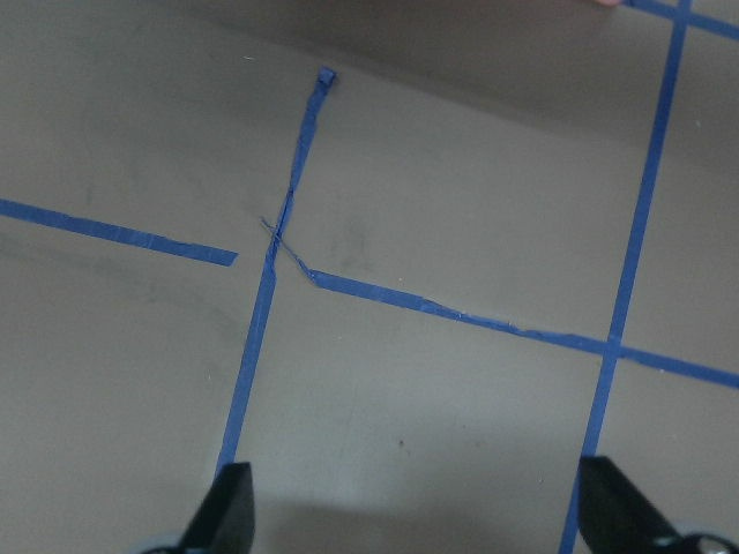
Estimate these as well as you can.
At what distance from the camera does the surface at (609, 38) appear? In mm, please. approx. 366 mm
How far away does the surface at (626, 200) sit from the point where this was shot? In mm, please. approx. 367 mm
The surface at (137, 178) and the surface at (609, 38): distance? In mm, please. approx. 327 mm
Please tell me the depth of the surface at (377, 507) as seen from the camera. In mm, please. approx. 352 mm
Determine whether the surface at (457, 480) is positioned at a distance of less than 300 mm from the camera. no
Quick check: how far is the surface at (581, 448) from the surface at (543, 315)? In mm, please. approx. 95 mm
